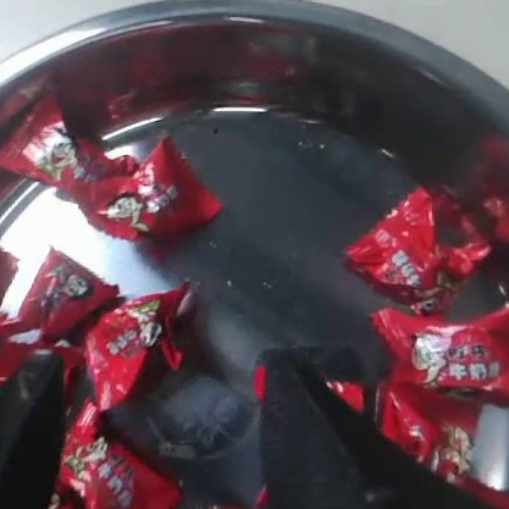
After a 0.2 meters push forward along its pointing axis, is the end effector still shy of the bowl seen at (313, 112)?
No.
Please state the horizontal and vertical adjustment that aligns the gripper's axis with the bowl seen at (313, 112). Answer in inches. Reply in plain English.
In gripper coordinates, pointing the fingers straight at the bowl seen at (313, 112) calls for a shift of 1.9 inches right and 1.6 inches up.
